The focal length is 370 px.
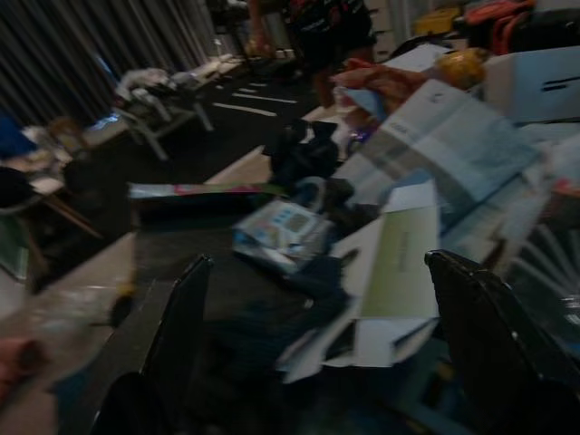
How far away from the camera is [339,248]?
1.018ft

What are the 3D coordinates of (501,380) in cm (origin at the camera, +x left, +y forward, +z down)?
(-4.0, 7.2, 3.2)

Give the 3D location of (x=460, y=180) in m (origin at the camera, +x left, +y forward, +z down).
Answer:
(-0.143, 0.322, -0.030)

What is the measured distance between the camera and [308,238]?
310 mm

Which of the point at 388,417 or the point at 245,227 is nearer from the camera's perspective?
the point at 388,417

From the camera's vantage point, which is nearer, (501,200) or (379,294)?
(379,294)

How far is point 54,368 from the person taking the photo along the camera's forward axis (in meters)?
0.362

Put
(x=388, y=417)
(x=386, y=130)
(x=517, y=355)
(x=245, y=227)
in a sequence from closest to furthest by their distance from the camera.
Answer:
1. (x=517, y=355)
2. (x=388, y=417)
3. (x=245, y=227)
4. (x=386, y=130)

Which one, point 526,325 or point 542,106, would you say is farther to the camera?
point 542,106

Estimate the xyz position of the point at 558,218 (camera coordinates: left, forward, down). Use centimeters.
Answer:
(-18.1, 25.5, 0.2)

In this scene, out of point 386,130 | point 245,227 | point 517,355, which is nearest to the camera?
point 517,355

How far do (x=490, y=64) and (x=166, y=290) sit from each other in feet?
1.378

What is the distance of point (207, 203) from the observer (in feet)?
1.161

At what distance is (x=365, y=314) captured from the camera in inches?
8.01

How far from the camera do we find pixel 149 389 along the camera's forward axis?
0.214 ft

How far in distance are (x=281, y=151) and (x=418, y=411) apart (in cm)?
30.0

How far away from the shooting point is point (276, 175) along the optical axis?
0.427 metres

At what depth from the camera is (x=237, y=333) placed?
193 millimetres

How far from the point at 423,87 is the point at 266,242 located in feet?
0.780

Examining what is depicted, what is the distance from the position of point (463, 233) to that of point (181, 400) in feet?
0.935

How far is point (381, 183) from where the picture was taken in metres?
0.357

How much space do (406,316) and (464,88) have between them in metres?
0.348

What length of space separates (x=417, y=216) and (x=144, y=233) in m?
0.227
